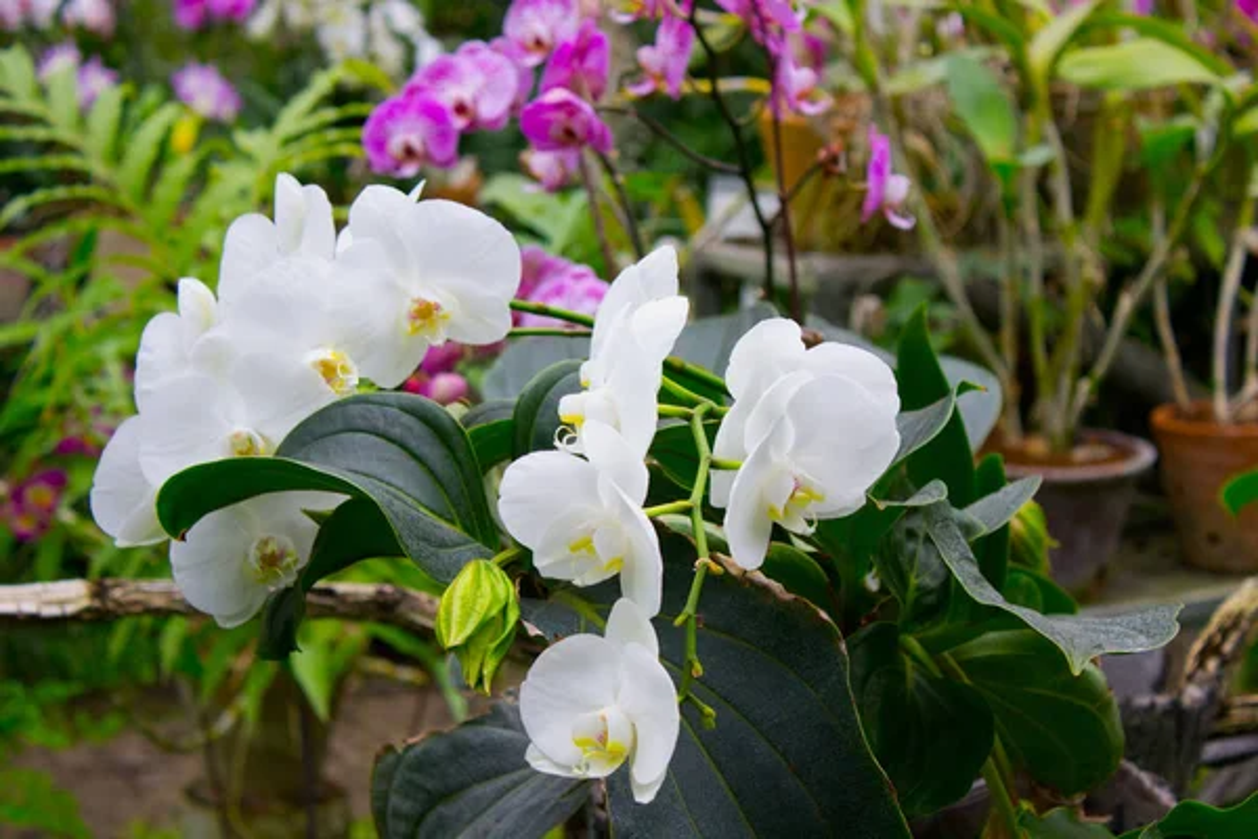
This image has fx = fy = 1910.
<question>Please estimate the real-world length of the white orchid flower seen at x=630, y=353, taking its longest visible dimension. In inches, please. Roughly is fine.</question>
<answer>Around 4 in long.</answer>
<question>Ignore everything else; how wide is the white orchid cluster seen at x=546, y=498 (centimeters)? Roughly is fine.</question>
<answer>About 34 cm across.</answer>
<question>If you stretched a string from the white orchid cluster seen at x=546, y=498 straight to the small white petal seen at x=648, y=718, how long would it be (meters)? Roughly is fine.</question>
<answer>It comes to 0.11 m.</answer>
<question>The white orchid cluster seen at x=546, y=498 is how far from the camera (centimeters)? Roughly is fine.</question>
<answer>It's about 84 cm away.</answer>
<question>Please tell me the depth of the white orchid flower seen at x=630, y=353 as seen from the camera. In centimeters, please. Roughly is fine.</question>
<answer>Somewhere near 84 cm.</answer>
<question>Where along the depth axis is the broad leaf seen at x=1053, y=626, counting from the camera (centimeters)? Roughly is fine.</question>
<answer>Looks like 86 cm.</answer>
